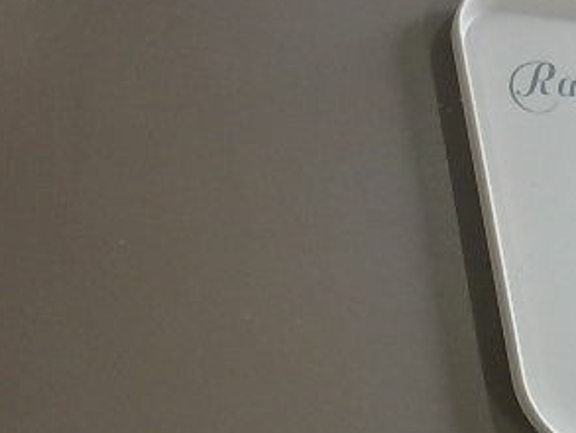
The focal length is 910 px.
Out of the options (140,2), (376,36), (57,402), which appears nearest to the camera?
(57,402)

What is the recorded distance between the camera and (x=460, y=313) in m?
0.356

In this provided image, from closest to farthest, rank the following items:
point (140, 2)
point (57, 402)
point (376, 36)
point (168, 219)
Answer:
1. point (57, 402)
2. point (168, 219)
3. point (140, 2)
4. point (376, 36)

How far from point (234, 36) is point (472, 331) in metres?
0.154

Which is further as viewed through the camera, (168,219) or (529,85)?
(529,85)

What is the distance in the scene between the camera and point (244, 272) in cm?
34.1

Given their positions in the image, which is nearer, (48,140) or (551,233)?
(48,140)

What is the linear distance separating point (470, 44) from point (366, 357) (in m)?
0.159

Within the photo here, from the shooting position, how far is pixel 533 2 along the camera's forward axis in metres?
0.430

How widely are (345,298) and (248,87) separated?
0.311ft

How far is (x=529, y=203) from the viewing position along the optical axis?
386mm

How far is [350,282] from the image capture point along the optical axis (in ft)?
1.149

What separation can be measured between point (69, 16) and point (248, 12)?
0.236 feet

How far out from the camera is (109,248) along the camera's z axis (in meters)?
0.331

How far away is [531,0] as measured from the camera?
1.408 feet

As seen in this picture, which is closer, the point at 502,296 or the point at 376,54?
the point at 502,296

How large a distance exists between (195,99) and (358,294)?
0.327 ft

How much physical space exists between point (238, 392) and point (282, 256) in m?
0.056

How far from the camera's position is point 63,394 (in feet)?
1.004

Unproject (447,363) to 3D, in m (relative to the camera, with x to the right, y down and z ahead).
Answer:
(0.061, 0.056, 0.346)

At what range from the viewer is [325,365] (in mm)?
333

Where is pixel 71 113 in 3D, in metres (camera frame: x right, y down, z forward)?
(-0.080, -0.038, 0.350)

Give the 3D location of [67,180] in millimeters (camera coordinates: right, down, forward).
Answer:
(-79, -13, 339)
